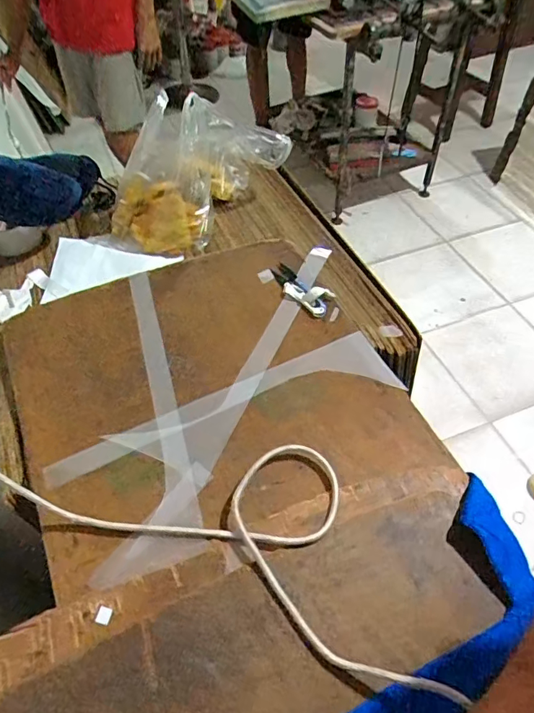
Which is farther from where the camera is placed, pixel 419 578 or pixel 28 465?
pixel 28 465

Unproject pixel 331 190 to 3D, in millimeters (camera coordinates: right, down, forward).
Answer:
(286, -743, 2163)

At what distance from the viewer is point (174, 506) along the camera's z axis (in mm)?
525

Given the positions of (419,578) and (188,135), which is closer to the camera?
(419,578)

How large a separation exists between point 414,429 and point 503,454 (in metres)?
1.033

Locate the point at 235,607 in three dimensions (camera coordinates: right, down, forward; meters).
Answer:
(-0.030, 0.239, 0.461)

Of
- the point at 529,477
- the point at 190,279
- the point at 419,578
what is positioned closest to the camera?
the point at 419,578

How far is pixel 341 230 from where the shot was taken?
7.426 ft

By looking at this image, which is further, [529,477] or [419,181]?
[419,181]

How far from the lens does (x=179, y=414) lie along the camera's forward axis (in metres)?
0.596

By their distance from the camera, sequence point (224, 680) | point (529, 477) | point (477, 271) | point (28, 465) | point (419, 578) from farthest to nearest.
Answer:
1. point (477, 271)
2. point (529, 477)
3. point (28, 465)
4. point (419, 578)
5. point (224, 680)

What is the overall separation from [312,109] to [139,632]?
2.301 meters

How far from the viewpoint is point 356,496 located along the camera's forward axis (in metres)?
0.533

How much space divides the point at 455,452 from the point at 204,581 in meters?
1.166

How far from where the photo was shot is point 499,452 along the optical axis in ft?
4.782

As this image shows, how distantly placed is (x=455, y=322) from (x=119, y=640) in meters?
1.612

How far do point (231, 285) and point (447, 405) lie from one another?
107.3cm

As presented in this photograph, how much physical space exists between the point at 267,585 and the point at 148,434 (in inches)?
8.61

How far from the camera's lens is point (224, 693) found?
425 millimetres

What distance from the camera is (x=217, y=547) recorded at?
1.638 feet

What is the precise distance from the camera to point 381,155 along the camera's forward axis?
2135mm

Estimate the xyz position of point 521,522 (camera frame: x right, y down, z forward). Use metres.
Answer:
(0.695, 0.453, 1.324)

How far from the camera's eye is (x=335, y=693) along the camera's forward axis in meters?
0.421
